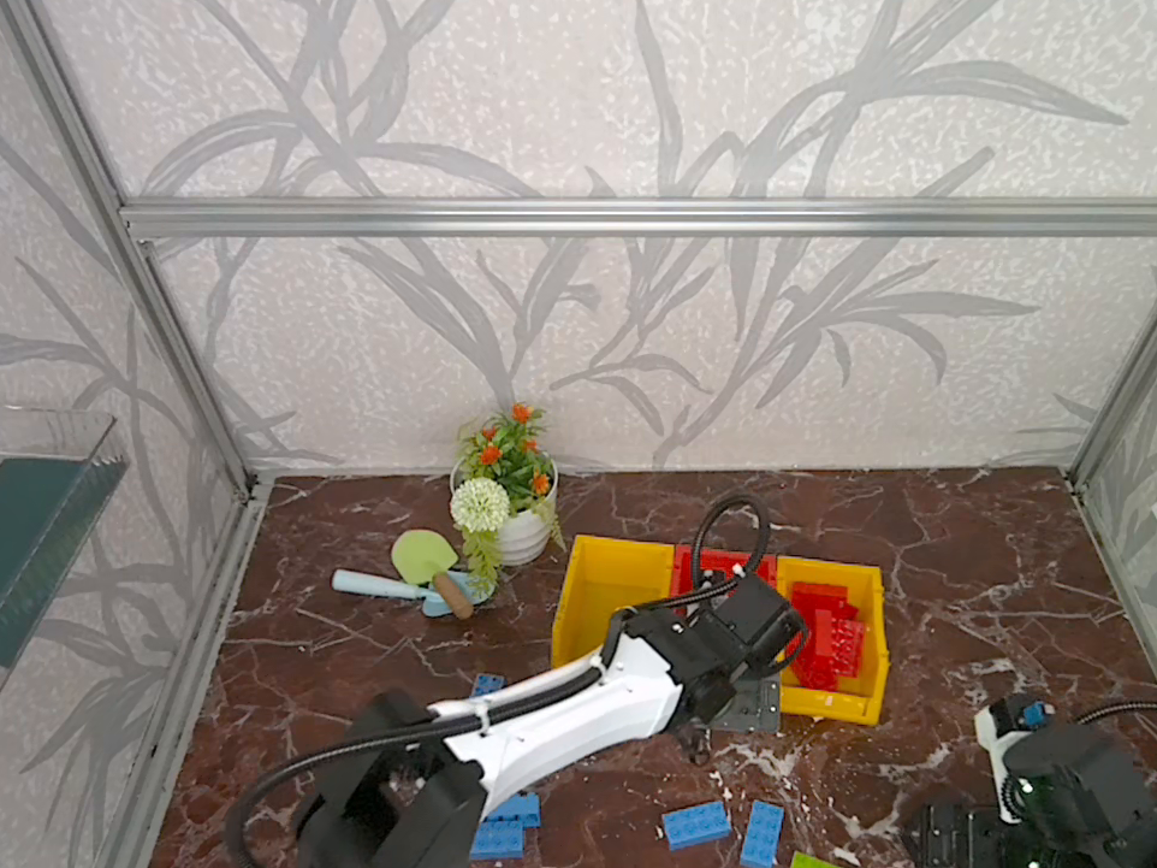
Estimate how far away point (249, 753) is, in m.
0.967
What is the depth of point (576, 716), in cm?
55.8
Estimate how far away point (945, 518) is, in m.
1.192
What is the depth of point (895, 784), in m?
0.943
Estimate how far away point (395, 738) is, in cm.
50.0
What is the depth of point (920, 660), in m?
1.042
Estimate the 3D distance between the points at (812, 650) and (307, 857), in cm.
61.6
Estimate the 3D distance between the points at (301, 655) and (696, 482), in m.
0.560
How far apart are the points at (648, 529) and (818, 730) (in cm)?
35.0
